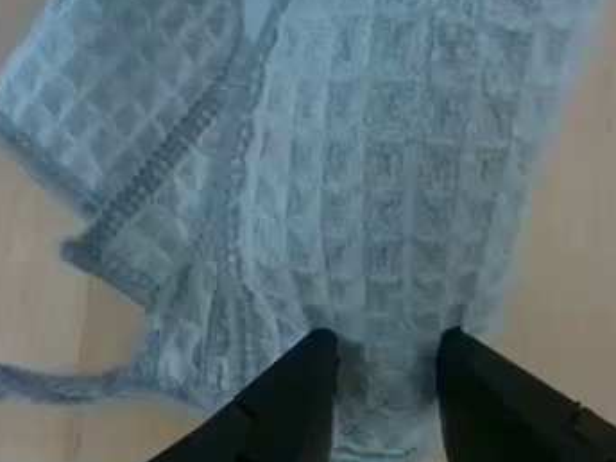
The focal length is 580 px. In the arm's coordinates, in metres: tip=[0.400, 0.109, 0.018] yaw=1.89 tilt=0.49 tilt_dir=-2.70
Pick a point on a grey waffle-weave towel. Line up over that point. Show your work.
Grey waffle-weave towel: at (278, 95)
Where the gripper would land: (390, 361)
Offset right in the picture ≈ -0.019 m
Offset up in the picture ≈ 0.047 m
Picture right, in the arm's axes = (cos(yaw), sin(yaw)) = (cos(1.89), sin(1.89)) = (-0.314, 0.949)
Picture up, in the arm's axes = (-sin(yaw), cos(yaw)) = (-0.949, -0.314)
Move = offset right * picture right + offset up * picture up = -0.019 * (-0.314, 0.949) + 0.047 * (-0.949, -0.314) = (-0.039, -0.033) m
Goal = tip + move = (0.400, 0.109) + (-0.039, -0.033) = (0.361, 0.076) m
Length of the move = sqrt((-0.039)^2 + (-0.033)^2) = 0.051 m
Already lined up (within 0.02 m)? 0.051 >= 0.02, so no
